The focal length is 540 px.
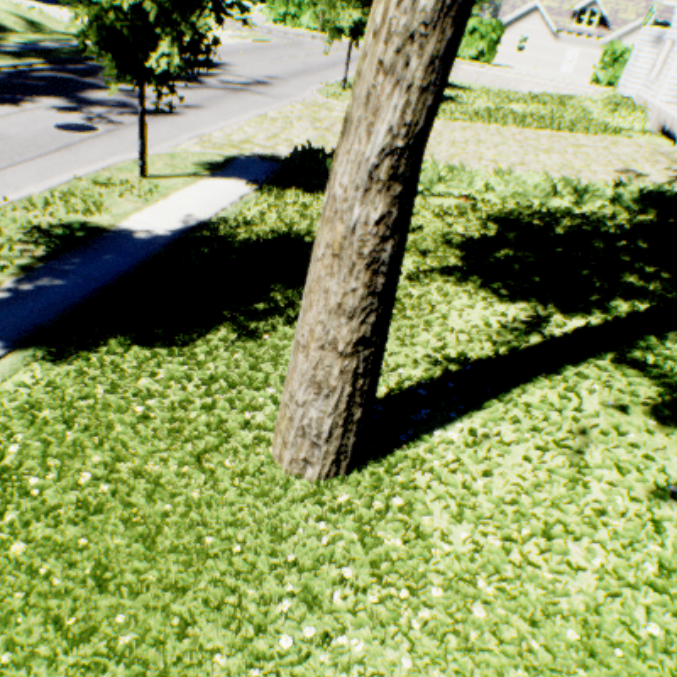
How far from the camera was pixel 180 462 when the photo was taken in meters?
4.80

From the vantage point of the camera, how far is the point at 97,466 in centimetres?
463

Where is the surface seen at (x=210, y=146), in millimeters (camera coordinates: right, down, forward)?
(-3464, -5127, 14601)

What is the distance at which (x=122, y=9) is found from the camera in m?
9.36

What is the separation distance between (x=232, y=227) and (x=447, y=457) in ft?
21.5

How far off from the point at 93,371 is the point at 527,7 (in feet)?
211

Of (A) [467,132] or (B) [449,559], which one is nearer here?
(B) [449,559]

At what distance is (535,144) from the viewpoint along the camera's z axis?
18977 mm

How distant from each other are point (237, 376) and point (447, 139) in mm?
15397

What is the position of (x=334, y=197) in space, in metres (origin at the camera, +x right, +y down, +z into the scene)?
(-0.04, -0.93, 3.66)

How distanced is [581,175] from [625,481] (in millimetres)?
12801

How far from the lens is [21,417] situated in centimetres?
509

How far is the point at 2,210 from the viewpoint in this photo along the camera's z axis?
353 inches

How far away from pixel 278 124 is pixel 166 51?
8.76 meters

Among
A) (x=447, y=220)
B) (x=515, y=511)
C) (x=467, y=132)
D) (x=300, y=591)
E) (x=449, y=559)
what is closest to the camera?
(x=300, y=591)

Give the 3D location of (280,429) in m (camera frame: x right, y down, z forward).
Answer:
(-0.53, 0.81, 4.77)

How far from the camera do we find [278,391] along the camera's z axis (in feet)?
19.2

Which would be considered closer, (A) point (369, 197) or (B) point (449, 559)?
(A) point (369, 197)

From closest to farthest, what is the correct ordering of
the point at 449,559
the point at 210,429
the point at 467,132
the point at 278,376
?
the point at 449,559 < the point at 210,429 < the point at 278,376 < the point at 467,132

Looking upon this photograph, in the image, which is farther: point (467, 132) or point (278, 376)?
point (467, 132)

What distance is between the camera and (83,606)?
350cm

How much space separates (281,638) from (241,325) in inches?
165

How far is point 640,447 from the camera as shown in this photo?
5397mm
